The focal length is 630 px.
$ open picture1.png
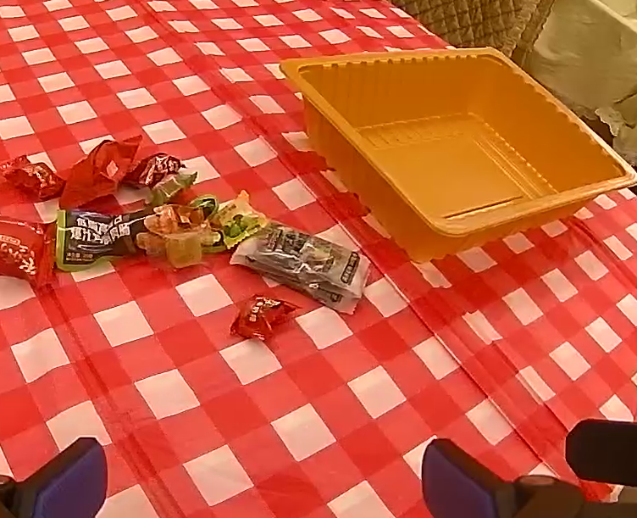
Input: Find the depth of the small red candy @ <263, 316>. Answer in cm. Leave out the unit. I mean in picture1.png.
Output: 37.6
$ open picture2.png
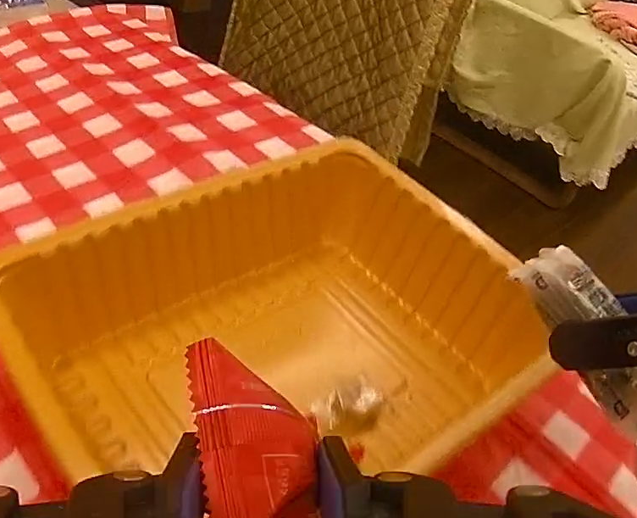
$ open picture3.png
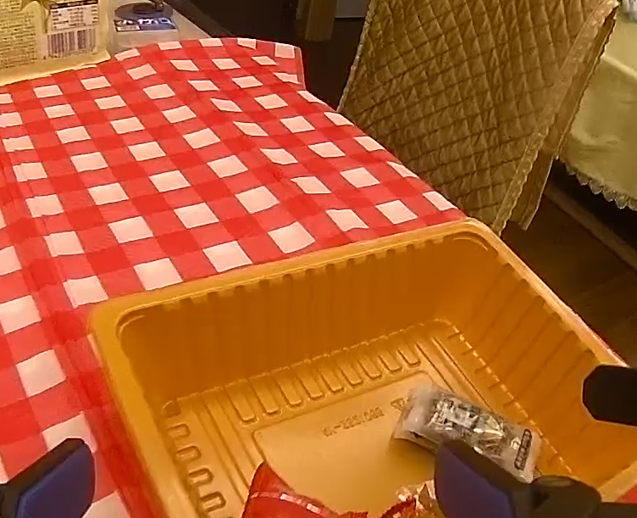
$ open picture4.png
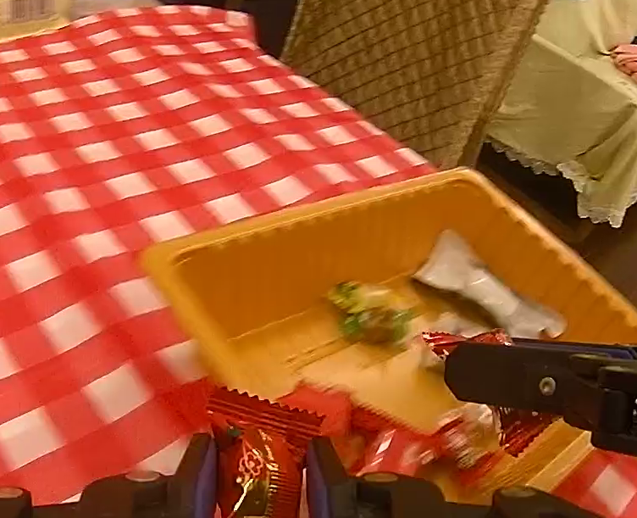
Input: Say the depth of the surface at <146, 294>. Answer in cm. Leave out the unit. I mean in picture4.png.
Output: 38.1
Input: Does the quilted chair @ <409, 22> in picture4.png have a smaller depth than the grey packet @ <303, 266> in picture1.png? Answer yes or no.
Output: no
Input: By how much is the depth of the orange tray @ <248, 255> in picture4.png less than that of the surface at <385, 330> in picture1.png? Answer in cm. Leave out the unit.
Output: 5.8
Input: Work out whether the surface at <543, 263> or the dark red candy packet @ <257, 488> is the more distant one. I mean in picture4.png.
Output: surface at <543, 263>
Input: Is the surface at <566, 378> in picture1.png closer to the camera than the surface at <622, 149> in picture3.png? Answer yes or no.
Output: yes
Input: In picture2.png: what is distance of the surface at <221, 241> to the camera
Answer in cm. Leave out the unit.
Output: 38.8
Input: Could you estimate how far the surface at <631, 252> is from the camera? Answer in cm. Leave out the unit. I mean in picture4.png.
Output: 222.8
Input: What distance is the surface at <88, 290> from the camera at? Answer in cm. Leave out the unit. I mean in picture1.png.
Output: 37.5
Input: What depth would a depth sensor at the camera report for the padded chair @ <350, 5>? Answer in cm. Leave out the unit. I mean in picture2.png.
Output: 96.9
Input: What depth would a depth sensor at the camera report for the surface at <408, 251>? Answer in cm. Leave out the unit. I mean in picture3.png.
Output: 41.0
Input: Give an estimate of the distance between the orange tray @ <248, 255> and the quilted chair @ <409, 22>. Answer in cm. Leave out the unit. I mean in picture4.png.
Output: 79.0
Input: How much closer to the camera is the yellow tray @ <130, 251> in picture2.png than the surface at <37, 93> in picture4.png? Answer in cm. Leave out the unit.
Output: 20.1
